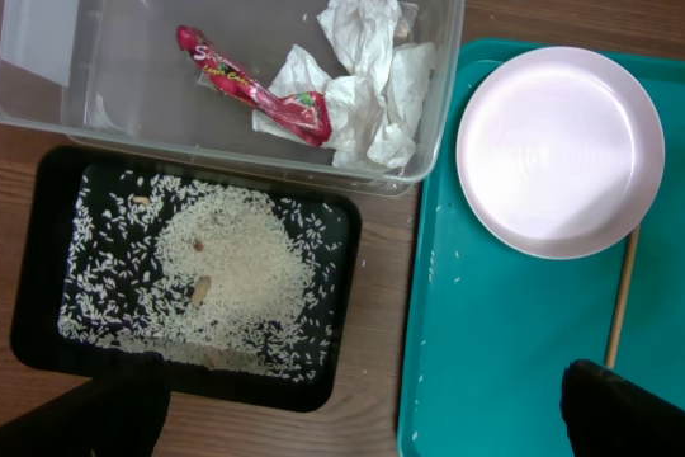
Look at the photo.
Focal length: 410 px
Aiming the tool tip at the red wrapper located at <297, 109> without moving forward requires 2.3 inches left and 0.4 inches up.
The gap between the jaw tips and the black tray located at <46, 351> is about 16.1 inches.
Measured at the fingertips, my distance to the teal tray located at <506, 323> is 12.7 inches.
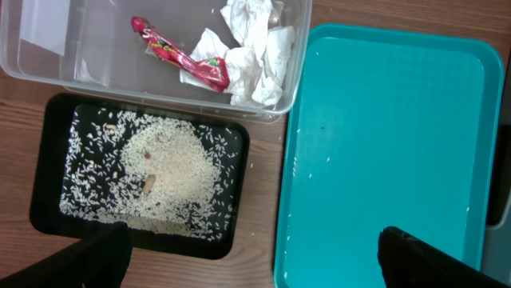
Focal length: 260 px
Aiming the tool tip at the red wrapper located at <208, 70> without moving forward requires 2.5 inches left and 0.4 inches up.
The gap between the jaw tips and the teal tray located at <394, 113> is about 14.4 inches.
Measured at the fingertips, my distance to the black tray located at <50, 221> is 16.2 inches.
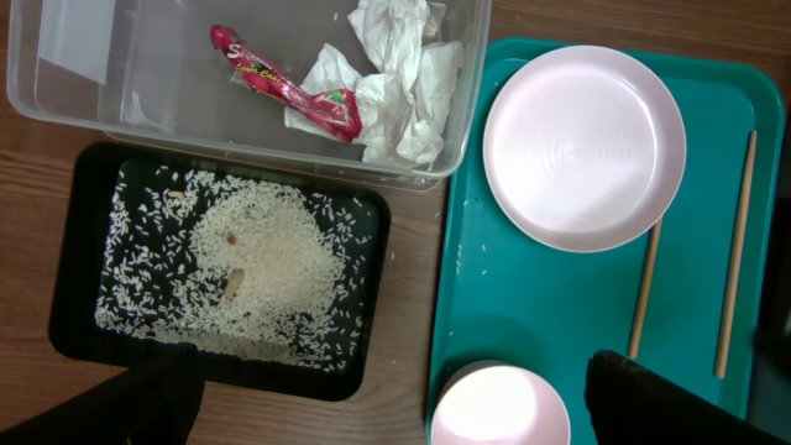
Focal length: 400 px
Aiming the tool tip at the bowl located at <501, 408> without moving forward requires 3.9 inches right and 9.8 inches down.
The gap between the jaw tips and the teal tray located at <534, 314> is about 12.7 inches.
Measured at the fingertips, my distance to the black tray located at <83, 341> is 16.1 inches.
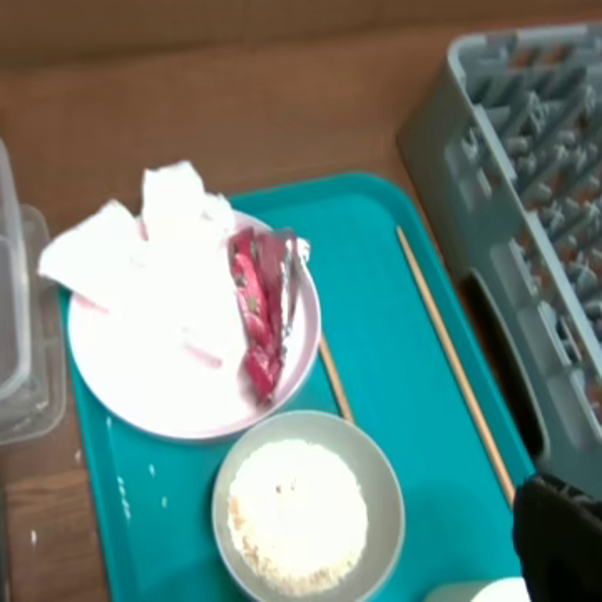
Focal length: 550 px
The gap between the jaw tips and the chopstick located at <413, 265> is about 15.5 inches.
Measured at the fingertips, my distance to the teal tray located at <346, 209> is 16.1 inches.
